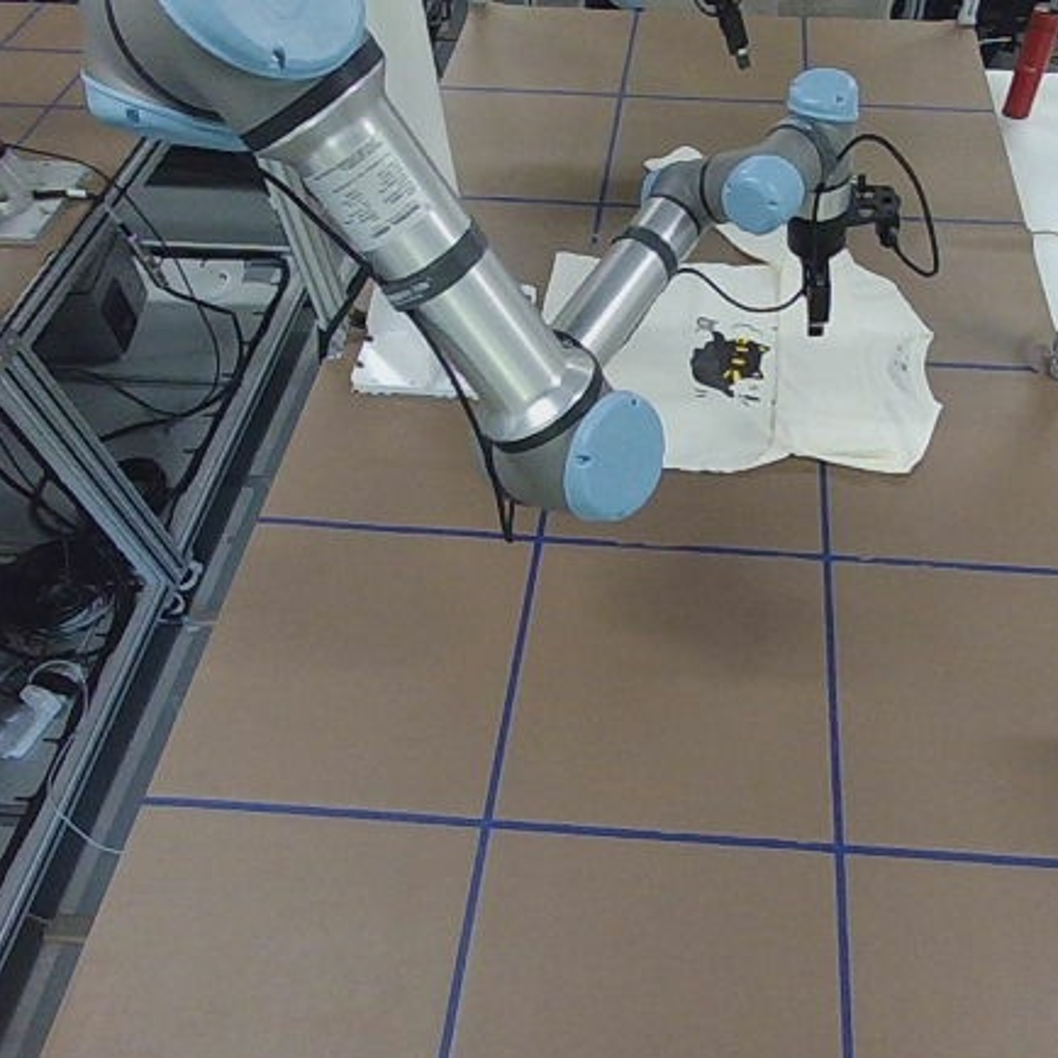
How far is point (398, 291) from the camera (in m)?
0.68
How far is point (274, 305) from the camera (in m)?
2.63
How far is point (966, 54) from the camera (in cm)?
206.0
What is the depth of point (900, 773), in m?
1.06
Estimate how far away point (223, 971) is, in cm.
93.4
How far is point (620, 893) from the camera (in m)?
0.98
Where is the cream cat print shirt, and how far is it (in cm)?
(732, 369), 145.2 cm
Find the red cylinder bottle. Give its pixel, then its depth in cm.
(1039, 42), 195.8 cm
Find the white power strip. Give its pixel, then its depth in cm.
(20, 734), 184.6 cm
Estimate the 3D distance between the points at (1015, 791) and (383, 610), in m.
0.81
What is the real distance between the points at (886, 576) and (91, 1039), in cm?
103.9
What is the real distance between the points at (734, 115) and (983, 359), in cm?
83.5
